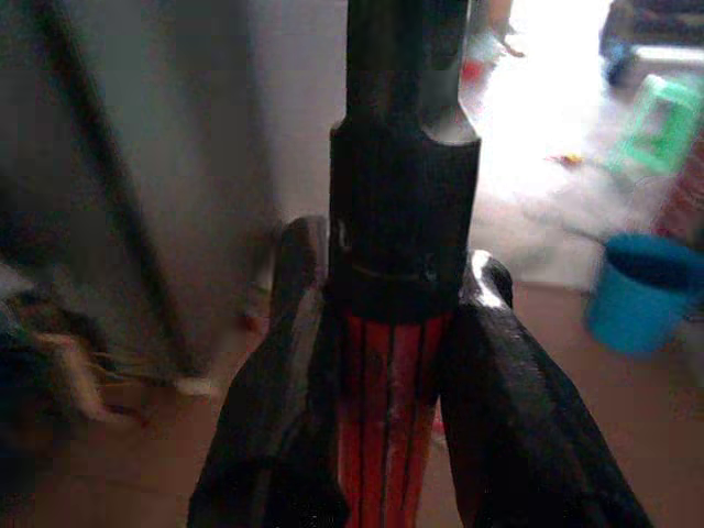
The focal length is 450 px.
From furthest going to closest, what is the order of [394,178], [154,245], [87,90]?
[154,245], [87,90], [394,178]

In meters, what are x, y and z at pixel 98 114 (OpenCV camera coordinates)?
(-0.382, -0.219, 0.663)

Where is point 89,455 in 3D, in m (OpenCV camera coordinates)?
(-0.566, 0.412, 0.951)

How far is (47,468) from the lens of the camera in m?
0.925

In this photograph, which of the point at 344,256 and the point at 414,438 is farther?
the point at 414,438

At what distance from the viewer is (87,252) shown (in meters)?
0.820

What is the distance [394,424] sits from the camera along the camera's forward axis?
3.53 inches

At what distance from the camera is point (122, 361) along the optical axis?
0.991 m

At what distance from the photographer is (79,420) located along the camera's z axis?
100.1 centimetres

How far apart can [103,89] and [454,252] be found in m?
0.762

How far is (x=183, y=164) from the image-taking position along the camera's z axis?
886 mm

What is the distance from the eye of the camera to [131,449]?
0.963 meters

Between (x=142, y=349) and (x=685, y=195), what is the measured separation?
4.886ft

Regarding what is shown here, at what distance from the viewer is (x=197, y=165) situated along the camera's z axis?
932 mm

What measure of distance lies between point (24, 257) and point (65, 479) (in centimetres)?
45.6

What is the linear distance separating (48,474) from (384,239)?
1147 millimetres

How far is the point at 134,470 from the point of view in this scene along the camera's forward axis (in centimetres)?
92.7

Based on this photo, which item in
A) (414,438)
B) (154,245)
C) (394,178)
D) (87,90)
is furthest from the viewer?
(154,245)

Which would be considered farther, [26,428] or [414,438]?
[26,428]

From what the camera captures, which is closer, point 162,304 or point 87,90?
point 87,90

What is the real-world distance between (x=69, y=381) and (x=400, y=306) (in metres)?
1.076

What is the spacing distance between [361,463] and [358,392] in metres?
0.022

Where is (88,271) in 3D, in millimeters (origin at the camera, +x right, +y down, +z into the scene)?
(-503, 16, 842)
